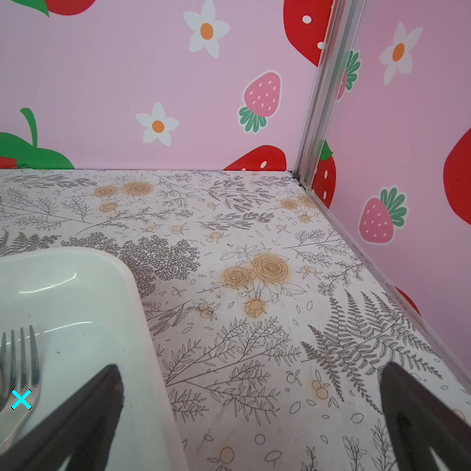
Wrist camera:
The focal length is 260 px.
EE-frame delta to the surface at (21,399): 14 centimetres to the left, 8 centimetres down, 4 centimetres forward.
